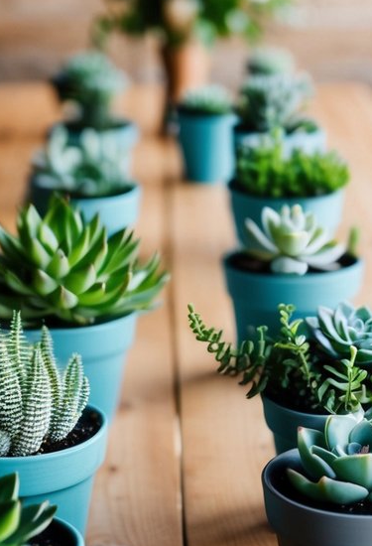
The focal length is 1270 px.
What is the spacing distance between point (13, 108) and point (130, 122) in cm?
90

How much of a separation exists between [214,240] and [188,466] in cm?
81

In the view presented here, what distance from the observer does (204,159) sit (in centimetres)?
242

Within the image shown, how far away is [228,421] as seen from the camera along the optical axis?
142 cm

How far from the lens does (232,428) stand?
4.59ft

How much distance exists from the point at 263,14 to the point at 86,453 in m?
1.99

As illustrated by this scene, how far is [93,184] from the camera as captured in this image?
1.85 meters

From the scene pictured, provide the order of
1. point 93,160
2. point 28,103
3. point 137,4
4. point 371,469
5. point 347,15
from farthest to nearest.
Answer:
point 347,15 → point 28,103 → point 137,4 → point 93,160 → point 371,469

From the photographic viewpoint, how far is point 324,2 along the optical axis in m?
4.09

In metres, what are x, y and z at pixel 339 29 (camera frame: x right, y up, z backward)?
(0.49, 0.78, -4.12)

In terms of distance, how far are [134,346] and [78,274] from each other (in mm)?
410

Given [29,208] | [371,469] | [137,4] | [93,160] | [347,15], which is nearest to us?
[371,469]

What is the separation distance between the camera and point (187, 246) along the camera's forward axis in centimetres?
206

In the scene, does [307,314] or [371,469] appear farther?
[307,314]

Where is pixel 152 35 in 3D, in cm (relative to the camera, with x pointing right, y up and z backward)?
(-8, 53, -286)

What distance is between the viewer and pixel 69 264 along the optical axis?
1281mm

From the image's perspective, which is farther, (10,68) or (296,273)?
(10,68)

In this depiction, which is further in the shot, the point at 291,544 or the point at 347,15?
the point at 347,15

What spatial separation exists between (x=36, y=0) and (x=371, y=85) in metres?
1.11

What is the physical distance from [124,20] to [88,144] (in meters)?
0.92

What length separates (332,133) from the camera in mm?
2901

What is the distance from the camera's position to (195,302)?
181 centimetres

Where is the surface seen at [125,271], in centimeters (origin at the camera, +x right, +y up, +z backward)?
(-6, 0, -131)
